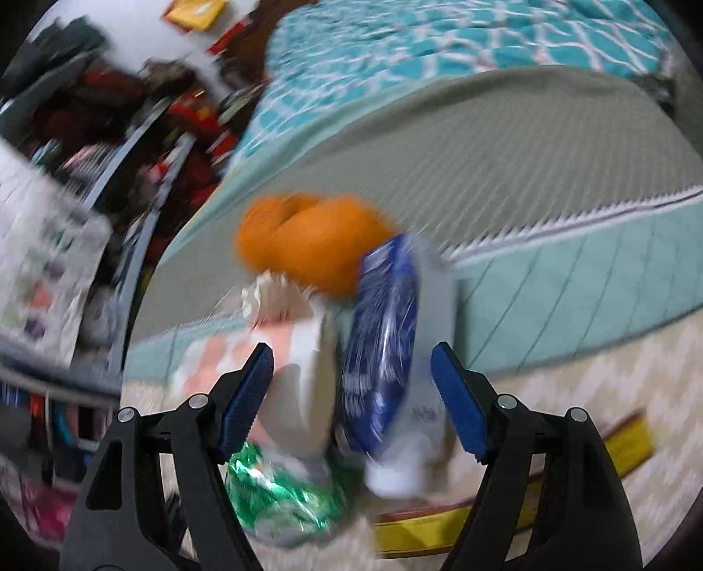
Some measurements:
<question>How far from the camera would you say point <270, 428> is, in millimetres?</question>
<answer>114 millimetres</answer>
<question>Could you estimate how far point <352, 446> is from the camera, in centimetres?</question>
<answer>11.6 centimetres</answer>
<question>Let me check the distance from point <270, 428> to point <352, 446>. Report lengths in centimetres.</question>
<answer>4.1 centimetres</answer>
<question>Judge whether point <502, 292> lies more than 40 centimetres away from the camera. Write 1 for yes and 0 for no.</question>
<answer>0</answer>
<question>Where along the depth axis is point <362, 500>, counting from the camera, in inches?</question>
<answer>5.4 inches</answer>
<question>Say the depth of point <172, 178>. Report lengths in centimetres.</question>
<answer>126.4 centimetres</answer>
